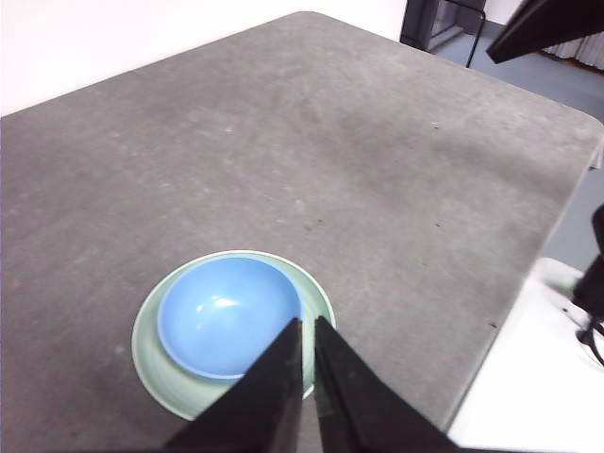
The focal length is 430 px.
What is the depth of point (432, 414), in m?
0.413
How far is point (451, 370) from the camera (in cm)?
44.7
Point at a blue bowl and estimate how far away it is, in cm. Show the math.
Position in the image: (227, 307)
Endpoints: (174, 361), (272, 266)
Apparent size = sqrt((272 - 174)**2 + (361 - 266)**2) = 136 px
True size ~ 13.3 cm
Depth = focal length * true size / apparent size = 430 * 13.3 / 136 = 42.1 cm
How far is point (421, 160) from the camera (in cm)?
71.0
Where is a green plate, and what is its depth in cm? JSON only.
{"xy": [185, 394], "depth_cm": 38.2}
